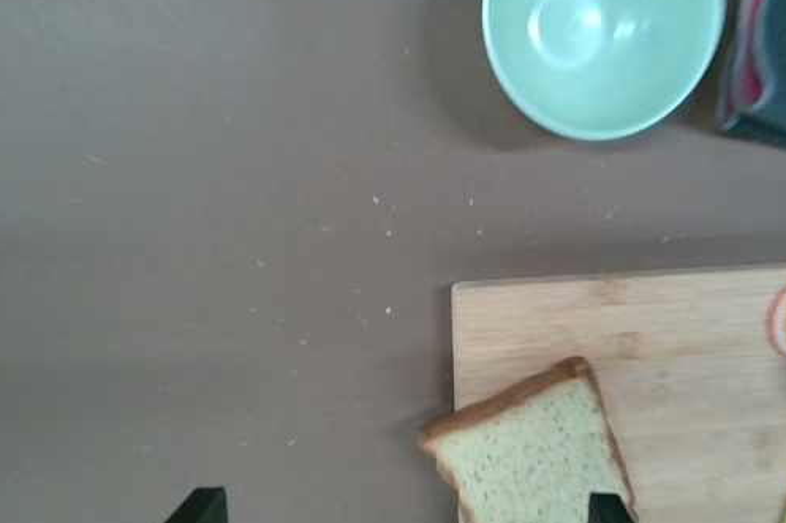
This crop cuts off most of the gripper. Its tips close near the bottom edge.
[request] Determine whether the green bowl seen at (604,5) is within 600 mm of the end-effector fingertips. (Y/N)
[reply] Y
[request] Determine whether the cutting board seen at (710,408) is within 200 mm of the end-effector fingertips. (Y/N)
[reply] N
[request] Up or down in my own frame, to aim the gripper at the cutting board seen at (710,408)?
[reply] down
